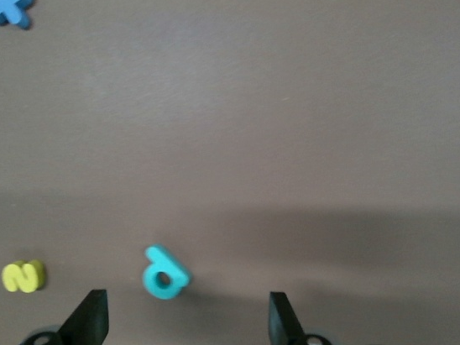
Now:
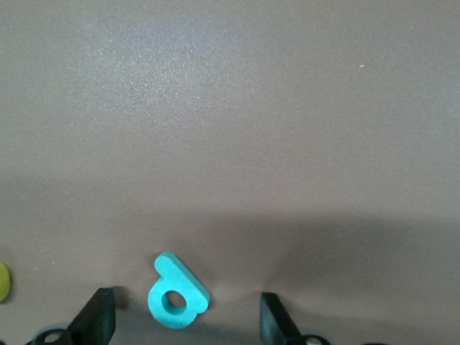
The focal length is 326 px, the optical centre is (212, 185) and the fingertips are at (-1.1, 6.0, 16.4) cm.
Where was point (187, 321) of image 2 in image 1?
[174, 293]
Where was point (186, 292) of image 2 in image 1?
[171, 272]
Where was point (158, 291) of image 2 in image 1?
[150, 273]
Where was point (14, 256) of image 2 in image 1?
[46, 254]
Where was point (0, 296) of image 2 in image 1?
[38, 284]
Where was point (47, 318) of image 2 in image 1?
[74, 299]
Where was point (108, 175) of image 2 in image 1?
[111, 187]
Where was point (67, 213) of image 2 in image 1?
[82, 220]
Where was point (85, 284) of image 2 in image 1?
[99, 272]
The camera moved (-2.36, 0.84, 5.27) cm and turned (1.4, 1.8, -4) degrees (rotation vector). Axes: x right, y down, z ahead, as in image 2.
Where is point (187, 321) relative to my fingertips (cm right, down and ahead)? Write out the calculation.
In image 1: (174, 293)
Lens distortion: small
Corrected for the turn = (174, 293) rotated by (-1.4, -1.8, 4) degrees = (155, 299)
Shift in x = 155 − 187 = -32 px
Pixels from centre = 155 − 212 = -57 px
Depth = (focal length × move right − pixels from centre × move ahead) ÷ shift = (326 × (-2.36) − (-57) × 5.27) ÷ (-32) = (-769.36 − (-300.39)) ÷ (-32) = -468.97 ÷ (-32) = 14.7 cm
Right of the camera = (x − centre x) × depth ÷ focal length = (187 − 212) × 14.7 ÷ 326 = -1.1 cm
Down from the camera = (y − centre y) × depth ÷ focal length = (321 − 185) × 14.7 ÷ 326 = 6.1 cm
Offset = (right, down, depth) − fingertips = (-1.1, 6.1, 14.7) − (-1.1, 6.0, 16.4) = (0.0, 0.1, -1.7) cm
If I closed now, would that point be between the fingertips? yes
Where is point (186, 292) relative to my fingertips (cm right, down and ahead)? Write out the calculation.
In image 1: (171, 272)
Lens distortion: small
Corrected for the turn = (171, 272) rotated by (-1.4, -1.8, 4) degrees = (154, 278)
Shift in x = 154 − 186 = -32 px
Pixels from centre = 154 − 212 = -58 px
Depth = (focal length × move right − pixels from centre × move ahead) ÷ shift = (326 × (-2.36) − (-58) × 5.27) ÷ (-32) = (-769.36 − (-305.66)) ÷ (-32) = -463.7 ÷ (-32) = 14.5 cm
Right of the camera = (x − centre x) × depth ÷ focal length = (186 − 212) × 14.5 ÷ 326 = -1.2 cm
Down from the camera = (y − centre y) × depth ÷ focal length = (292 − 185) × 14.5 ÷ 326 = 4.8 cm
Offset = (right, down, depth) − fingertips = (-1.2, 4.8, 14.5) − (-1.1, 6.0, 16.4) = (-0.1, -1.2, -1.9) cm
If I closed now, would that point be between the fingertips? maybe
